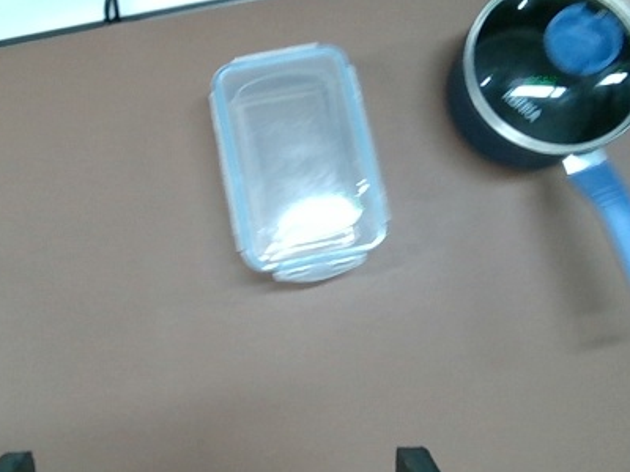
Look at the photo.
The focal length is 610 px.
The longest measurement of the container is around 22.9 centimeters.
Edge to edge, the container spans 14.8 centimeters.
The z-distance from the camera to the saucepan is 57.2 centimeters.
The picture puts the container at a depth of 58.9 centimeters.
